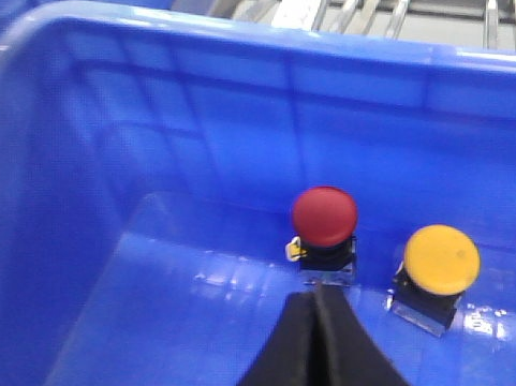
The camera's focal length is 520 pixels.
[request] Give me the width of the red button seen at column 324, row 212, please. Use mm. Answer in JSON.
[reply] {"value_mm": 36}
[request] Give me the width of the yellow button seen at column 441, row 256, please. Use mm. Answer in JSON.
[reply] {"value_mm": 37}
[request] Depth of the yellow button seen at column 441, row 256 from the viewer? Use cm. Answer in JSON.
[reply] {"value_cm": 26.8}
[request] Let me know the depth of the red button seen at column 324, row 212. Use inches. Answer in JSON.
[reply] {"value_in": 11.4}
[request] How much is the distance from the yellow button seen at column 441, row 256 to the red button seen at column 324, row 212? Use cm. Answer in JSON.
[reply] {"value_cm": 6.7}
